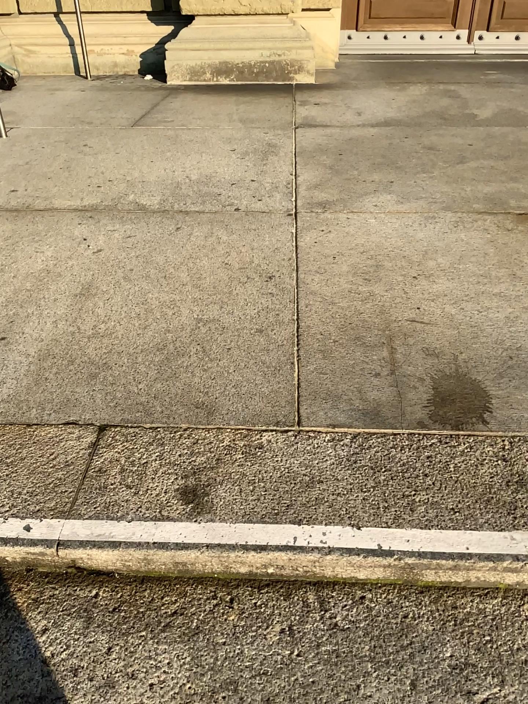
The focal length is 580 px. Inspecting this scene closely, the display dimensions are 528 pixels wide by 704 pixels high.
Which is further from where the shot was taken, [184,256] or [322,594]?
[184,256]

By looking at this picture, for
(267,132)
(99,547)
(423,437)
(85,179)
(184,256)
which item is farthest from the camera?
(267,132)

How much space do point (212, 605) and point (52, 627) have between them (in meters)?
0.31

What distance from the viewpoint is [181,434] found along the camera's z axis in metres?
1.38

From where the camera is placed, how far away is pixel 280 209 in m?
2.55

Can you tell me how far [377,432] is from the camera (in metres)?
1.38

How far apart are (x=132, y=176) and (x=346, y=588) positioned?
7.82 feet

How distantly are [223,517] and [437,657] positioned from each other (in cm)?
48

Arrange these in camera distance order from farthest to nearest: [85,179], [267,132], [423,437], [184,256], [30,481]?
[267,132]
[85,179]
[184,256]
[423,437]
[30,481]

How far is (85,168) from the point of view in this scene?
10.2 feet

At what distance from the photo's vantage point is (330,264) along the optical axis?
6.92 feet

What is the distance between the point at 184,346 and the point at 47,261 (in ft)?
2.63

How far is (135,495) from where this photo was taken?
4.06 feet

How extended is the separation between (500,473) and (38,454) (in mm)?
1034

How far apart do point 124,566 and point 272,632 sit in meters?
0.34

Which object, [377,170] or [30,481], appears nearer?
[30,481]

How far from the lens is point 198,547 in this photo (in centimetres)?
114

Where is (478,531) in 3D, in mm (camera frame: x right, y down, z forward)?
(425, 368, 1149)

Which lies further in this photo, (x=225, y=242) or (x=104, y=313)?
(x=225, y=242)

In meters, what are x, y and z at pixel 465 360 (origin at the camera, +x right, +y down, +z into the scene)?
(0.56, 0.04, 1.61)

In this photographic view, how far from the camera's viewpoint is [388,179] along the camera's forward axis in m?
2.87

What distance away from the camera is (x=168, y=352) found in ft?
5.46

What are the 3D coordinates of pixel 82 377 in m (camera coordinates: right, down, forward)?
(-0.49, 0.09, 1.57)
